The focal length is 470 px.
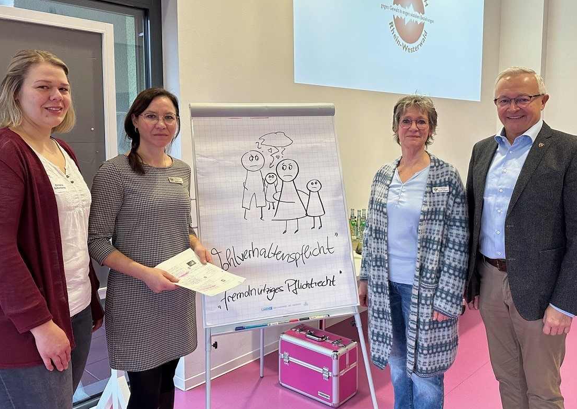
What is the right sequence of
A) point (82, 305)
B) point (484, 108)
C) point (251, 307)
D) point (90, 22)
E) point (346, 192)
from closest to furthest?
point (82, 305) < point (251, 307) < point (90, 22) < point (346, 192) < point (484, 108)

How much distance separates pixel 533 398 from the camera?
172cm

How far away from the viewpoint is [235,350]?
9.33 ft

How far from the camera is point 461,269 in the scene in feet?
5.78

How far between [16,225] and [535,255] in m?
1.57

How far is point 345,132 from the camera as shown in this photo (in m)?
3.30

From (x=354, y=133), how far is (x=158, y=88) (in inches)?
77.2

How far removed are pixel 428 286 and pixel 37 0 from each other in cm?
199

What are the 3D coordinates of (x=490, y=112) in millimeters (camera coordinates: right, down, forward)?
(2073, -947, 4854)

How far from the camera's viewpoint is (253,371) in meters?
2.82

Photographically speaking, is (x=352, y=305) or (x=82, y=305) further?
(x=352, y=305)

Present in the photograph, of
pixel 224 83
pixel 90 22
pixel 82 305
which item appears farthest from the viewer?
pixel 224 83

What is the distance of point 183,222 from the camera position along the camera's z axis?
170 cm

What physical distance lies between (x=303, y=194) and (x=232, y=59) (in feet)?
3.49

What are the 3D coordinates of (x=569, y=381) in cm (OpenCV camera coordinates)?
(158, 100, 265)

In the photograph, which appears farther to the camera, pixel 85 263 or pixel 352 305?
pixel 352 305

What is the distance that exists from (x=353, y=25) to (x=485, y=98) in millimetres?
2152

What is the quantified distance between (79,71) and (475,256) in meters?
1.89

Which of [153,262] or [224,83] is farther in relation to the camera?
[224,83]

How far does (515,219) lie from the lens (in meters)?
1.61

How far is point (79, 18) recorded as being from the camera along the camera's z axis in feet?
7.01

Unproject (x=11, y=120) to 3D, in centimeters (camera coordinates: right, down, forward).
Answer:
(-74, -23, 126)

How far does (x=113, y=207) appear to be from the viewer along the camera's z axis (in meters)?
1.54
